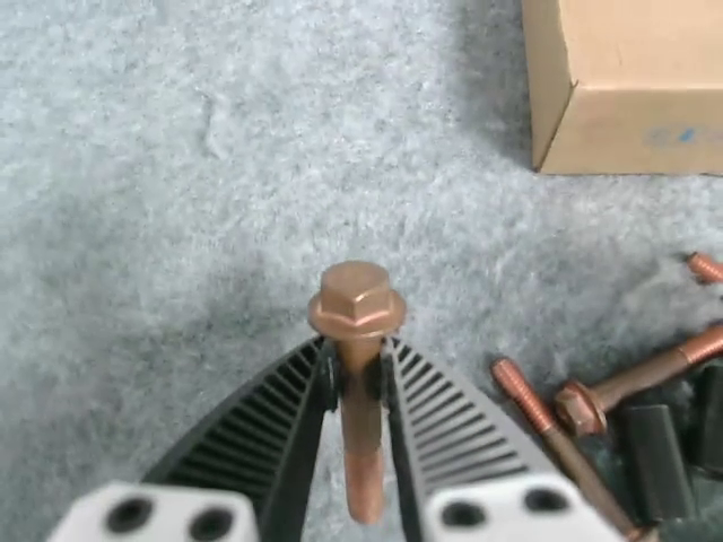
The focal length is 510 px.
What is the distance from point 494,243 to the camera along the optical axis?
0.666 ft

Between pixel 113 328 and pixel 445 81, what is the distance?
18.1 centimetres

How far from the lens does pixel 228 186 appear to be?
0.225m

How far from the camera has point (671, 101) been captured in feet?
0.552

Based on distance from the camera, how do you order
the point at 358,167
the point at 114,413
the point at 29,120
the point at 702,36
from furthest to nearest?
the point at 29,120 > the point at 358,167 > the point at 114,413 > the point at 702,36

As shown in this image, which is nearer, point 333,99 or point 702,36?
point 702,36

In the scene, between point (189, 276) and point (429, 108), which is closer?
point (189, 276)

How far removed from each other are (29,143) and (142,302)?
10.9 centimetres

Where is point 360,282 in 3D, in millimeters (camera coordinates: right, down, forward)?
(0, 2, 102)

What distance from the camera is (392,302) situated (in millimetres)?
105

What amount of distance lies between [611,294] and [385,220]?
0.091m

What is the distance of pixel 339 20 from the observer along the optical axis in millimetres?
259

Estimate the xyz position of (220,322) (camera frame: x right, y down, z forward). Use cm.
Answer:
(-5.6, 2.0, 20.3)

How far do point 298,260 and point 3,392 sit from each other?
12.7cm

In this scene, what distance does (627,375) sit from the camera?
0.174m

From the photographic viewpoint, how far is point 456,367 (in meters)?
0.187

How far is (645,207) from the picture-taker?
0.205 meters

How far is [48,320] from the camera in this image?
0.210 m

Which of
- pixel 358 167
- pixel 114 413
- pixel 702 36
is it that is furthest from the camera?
pixel 358 167

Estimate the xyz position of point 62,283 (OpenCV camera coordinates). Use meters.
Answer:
(-0.126, 0.005, 0.215)

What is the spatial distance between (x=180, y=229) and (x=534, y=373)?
155mm

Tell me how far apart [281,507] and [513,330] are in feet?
0.421

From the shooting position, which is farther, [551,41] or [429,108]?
[429,108]
